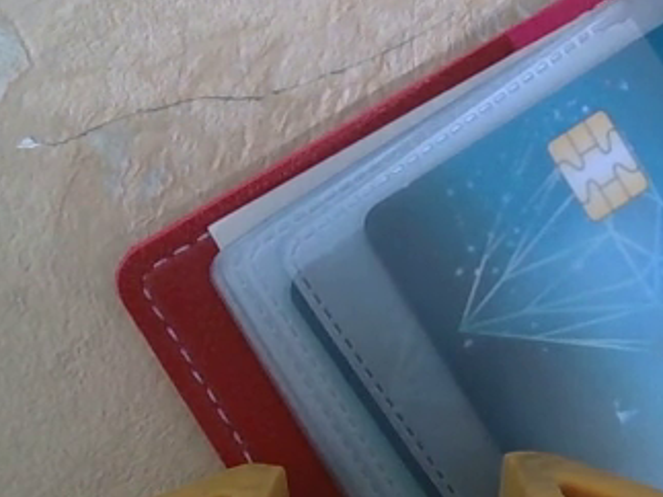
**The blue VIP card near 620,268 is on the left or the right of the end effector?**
From what I can see, right.

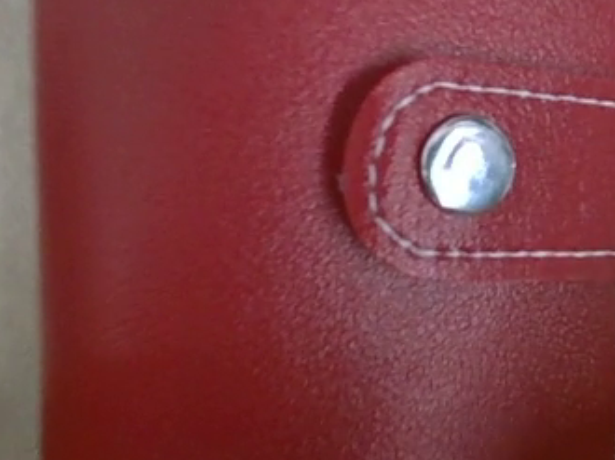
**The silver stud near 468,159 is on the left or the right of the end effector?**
From what I can see, right.

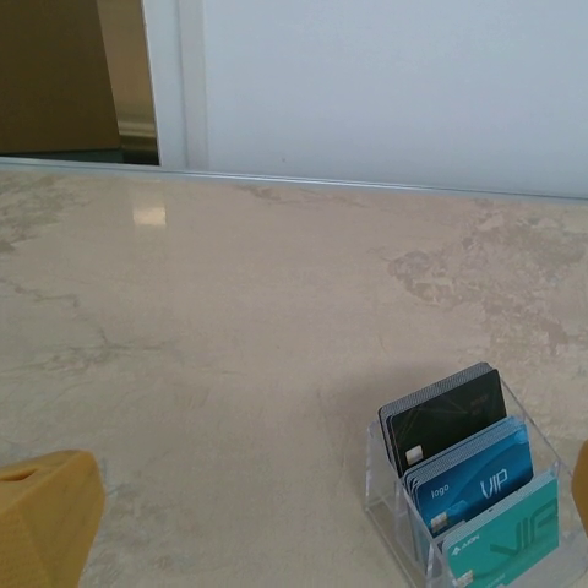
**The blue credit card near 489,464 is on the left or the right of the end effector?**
From what I can see, right.

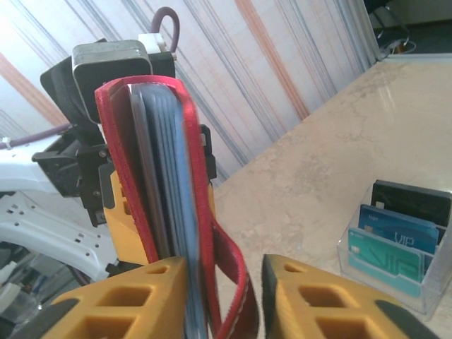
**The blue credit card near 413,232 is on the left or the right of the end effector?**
From what I can see, right.

